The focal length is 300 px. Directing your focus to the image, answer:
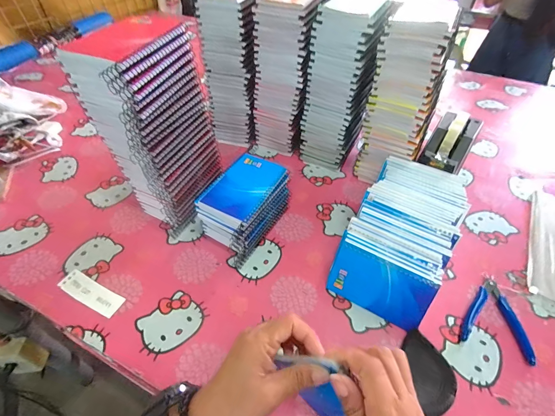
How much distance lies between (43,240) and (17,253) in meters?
0.037

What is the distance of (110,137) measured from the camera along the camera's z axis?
0.419 m

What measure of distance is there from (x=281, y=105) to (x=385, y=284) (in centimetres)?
38.3

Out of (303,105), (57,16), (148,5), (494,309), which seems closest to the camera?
(494,309)

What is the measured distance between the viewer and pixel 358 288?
0.425 m

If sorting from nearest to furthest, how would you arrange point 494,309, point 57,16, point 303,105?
point 494,309
point 303,105
point 57,16

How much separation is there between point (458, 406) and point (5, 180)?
2.686ft

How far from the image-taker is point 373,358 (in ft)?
0.756

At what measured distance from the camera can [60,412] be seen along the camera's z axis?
1027mm

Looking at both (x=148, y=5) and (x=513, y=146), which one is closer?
(x=513, y=146)

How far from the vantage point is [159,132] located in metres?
0.393

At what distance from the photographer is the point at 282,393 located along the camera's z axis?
0.789ft

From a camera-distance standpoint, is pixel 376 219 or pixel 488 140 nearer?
pixel 376 219

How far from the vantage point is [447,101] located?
878 millimetres

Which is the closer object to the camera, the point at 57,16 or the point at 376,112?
the point at 376,112

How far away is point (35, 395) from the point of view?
1.011 meters

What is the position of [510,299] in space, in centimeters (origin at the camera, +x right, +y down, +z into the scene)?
(34.3, 13.5, 44.1)

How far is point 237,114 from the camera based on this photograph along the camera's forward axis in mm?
646

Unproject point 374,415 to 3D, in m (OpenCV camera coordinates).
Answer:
(0.066, 0.142, 0.205)

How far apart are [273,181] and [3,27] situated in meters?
1.220

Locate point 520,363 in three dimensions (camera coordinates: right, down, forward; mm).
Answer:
(308, 198, 381)

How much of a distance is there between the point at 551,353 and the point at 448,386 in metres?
0.165

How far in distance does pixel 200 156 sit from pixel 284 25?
0.829 feet
